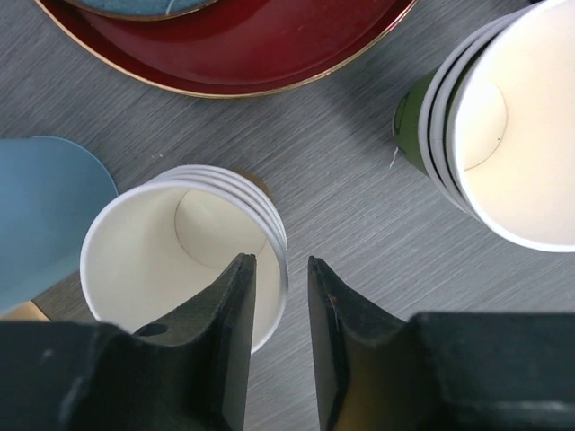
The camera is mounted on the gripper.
How far back from the lens is the light-blue cup at pixel 45,206? No need to be exact.
198 mm, roughly.
Estimate the true distance between the light-blue cup at pixel 45,206 and the spot at pixel 397,225. No need to be exact.
approx 236 mm
How far off is the spot at pixel 291,72 from whoever took this picture? No need to be exact.
Looks like 242 mm.
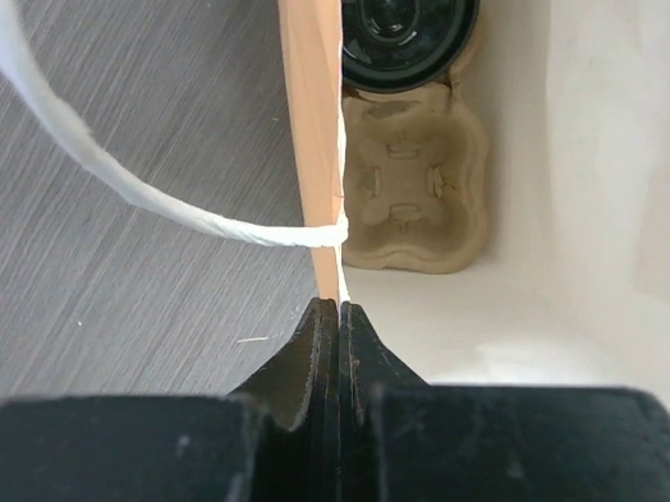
How far back from the lens is the spot at pixel 439,267? No need to be exact.
311 mm, roughly.
Estimate the true distance between the pulp carrier at pixel 417,179 and the spot at pixel 587,119. No need to be exact.
approx 152 mm
How far off is the pulp carrier at pixel 417,179 from whoever took this picture? No need to be exact.
Looks like 340 mm.
